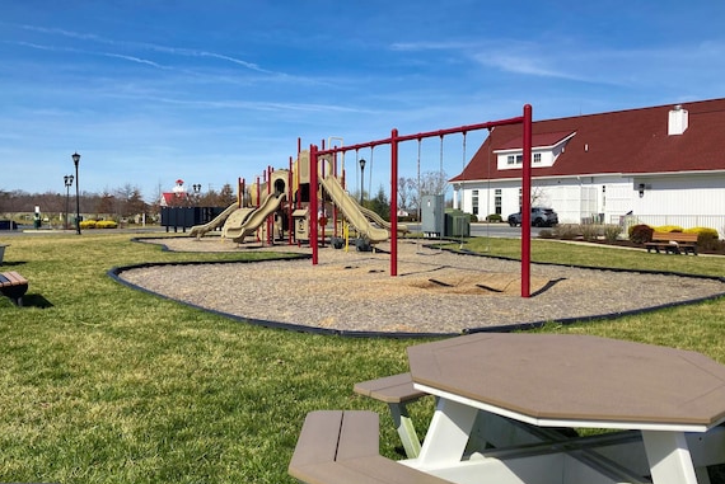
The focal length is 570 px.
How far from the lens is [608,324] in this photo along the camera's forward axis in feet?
22.5

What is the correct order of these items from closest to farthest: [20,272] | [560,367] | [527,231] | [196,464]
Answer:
[560,367] → [196,464] → [527,231] → [20,272]

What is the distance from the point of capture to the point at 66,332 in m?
6.46

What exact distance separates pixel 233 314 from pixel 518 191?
3884 cm

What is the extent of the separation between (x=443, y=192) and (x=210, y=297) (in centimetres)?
1718

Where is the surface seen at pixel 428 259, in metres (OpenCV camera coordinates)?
(1.88, 0.51, 16.28)

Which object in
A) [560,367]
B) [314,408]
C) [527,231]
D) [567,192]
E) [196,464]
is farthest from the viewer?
[567,192]

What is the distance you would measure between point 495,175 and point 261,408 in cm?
4233

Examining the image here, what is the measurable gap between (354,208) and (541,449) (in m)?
16.5

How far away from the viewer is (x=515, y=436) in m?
2.98

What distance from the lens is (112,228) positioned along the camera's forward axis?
47.8 meters

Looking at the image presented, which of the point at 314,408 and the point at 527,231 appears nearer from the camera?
the point at 314,408

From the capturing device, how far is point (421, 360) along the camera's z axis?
2.74 m

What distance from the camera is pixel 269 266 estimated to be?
47.2 ft

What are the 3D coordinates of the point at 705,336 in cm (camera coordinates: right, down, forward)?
(382, 105, 625)

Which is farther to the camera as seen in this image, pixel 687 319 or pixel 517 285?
pixel 517 285

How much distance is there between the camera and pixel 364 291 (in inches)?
386

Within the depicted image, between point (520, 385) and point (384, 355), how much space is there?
10.4 ft

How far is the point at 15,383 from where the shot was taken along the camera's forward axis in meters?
4.63

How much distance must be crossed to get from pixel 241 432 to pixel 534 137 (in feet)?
147

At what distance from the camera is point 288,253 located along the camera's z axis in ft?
59.5

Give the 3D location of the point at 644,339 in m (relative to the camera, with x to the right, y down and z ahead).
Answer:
(3.05, 1.06, 6.10)

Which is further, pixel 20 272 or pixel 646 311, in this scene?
pixel 20 272
